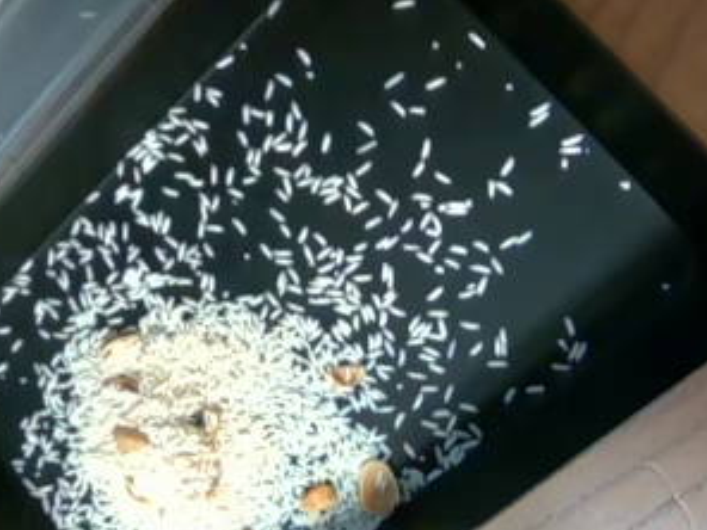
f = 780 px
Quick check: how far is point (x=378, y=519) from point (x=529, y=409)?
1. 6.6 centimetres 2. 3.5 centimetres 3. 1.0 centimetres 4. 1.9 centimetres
1
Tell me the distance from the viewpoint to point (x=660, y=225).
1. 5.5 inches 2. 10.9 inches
2
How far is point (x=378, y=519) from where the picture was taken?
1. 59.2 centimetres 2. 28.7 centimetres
2
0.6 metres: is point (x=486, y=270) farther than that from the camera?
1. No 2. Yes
1
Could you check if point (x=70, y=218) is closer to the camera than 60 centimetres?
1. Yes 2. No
1
